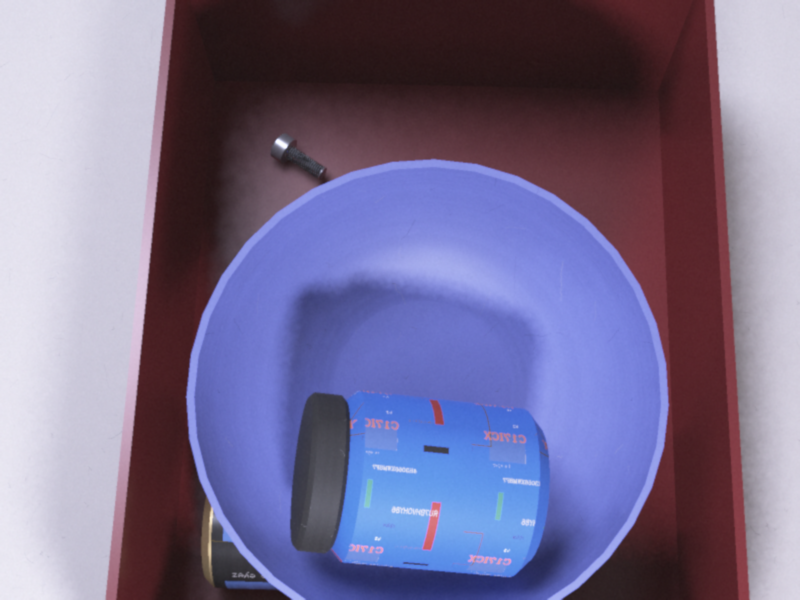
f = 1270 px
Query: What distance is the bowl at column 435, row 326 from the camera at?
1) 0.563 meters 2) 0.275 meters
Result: 1
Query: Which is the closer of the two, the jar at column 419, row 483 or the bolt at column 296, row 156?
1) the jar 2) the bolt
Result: 1
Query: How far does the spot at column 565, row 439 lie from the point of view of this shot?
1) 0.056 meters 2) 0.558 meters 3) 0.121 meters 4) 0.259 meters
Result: 2
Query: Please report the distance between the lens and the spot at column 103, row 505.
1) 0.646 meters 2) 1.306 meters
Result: 1
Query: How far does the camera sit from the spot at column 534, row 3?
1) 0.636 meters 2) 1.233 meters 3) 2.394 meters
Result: 1
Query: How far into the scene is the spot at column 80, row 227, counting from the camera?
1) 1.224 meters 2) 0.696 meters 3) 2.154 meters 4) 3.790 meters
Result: 2
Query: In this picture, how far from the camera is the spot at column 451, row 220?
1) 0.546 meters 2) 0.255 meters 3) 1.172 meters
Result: 1
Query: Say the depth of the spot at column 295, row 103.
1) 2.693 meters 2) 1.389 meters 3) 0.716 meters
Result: 3
